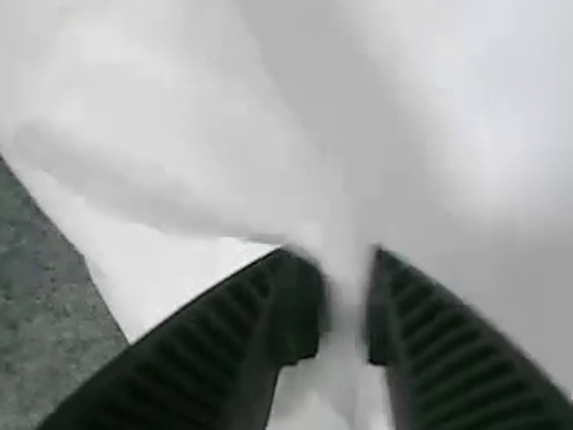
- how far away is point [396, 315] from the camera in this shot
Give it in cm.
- It's about 11.5 centimeters away.
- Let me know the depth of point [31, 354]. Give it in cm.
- It's roughly 17.2 centimeters from the lens.
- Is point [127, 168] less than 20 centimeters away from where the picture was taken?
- Yes.
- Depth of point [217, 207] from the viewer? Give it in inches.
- The depth is 5.7 inches.
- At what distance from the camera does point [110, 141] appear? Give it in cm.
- I'd say 14.1 centimeters.
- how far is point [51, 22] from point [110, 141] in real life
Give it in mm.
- Close to 24 millimeters.
